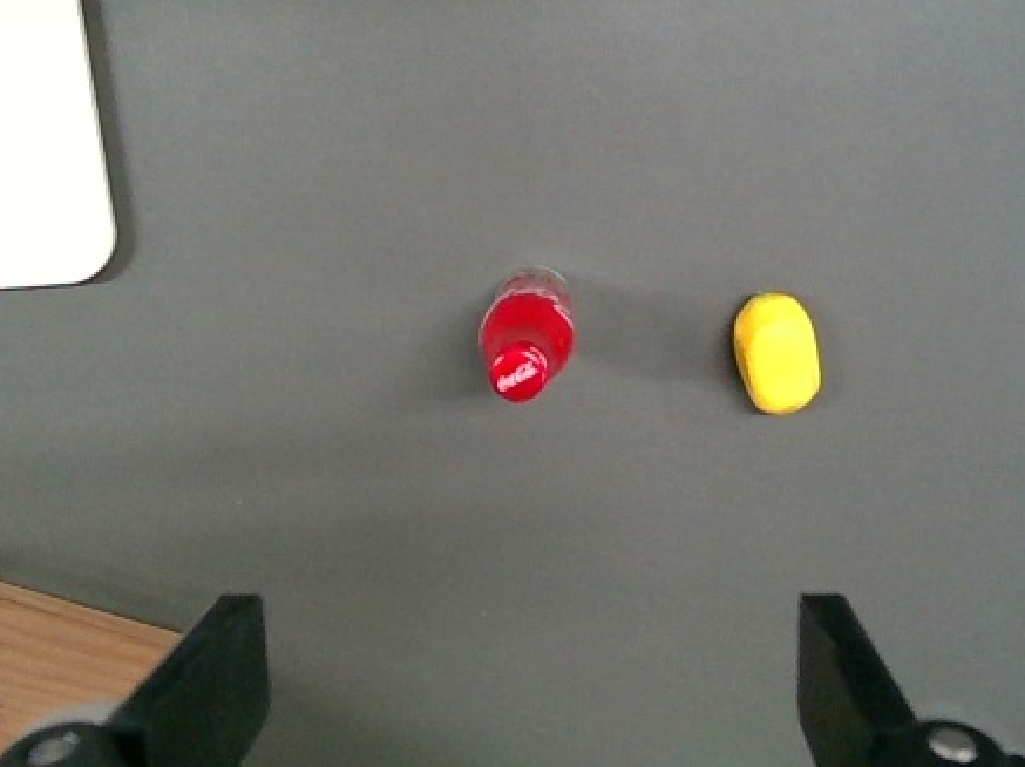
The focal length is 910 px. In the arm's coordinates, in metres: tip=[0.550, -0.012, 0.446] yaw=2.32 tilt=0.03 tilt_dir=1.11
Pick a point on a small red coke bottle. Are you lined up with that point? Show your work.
Small red coke bottle: at (528, 322)
Going straight down, the gripper lands at: (559, 274)
Error right in the image ≈ -0.014 m
Error up in the image ≈ -0.008 m
Image right, in the arm's axes = (cos(yaw), sin(yaw)) = (cos(2.32), sin(2.32)) = (-0.681, 0.732)
Image up, in the arm's axes = (-sin(yaw), cos(yaw)) = (-0.732, -0.681)
Move = error right × image right + error up × image up = -0.014 × (-0.681, 0.732) + (-0.008) × (-0.732, -0.681) = (0.015, -0.005) m
Goal = tip + move = (0.550, -0.012) + (0.015, -0.005) = (0.565, -0.017) m
Length of the move = √(0.015² + (-0.005)²) = 0.016 m
Lined up (within 0.02 m)? 0.016 < 0.02, so yes
